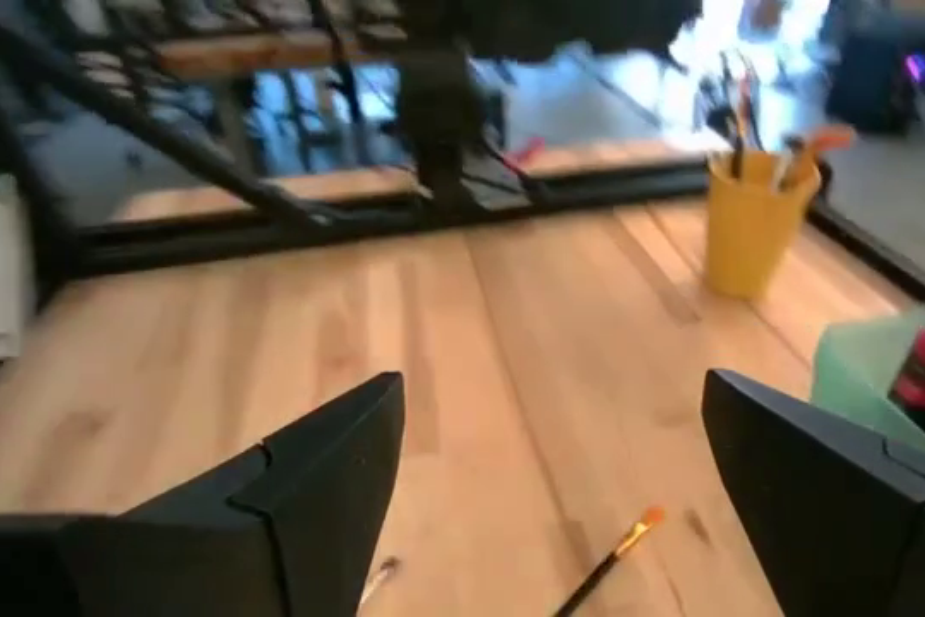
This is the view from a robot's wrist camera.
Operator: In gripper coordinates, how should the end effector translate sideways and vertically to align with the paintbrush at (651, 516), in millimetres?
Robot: 67 millimetres right; 165 millimetres down.
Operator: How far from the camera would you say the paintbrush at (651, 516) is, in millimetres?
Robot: Around 310 millimetres.
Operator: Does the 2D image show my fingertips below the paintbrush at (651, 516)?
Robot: No.
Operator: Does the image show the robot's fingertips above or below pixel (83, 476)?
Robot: Above.
